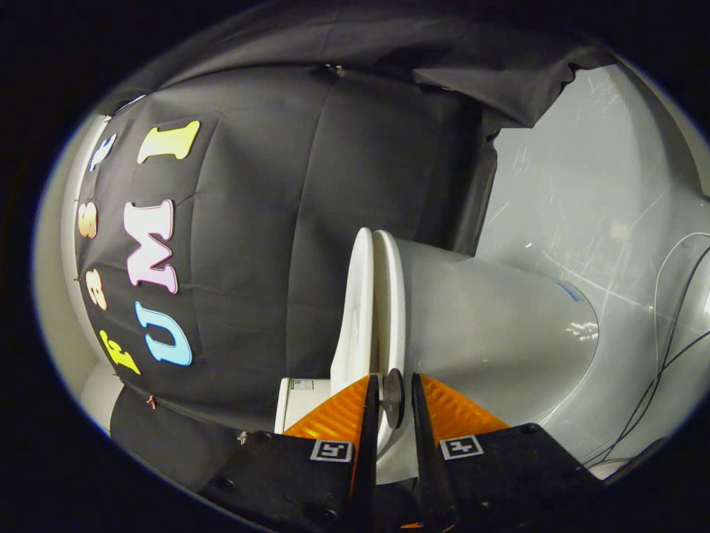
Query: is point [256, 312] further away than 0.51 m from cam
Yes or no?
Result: Yes
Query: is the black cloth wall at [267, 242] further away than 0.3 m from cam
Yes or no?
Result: Yes
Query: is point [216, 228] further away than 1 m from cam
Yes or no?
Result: No
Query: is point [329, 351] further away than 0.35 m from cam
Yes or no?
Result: Yes
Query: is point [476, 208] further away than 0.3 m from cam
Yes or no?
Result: Yes
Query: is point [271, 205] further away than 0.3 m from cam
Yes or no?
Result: Yes
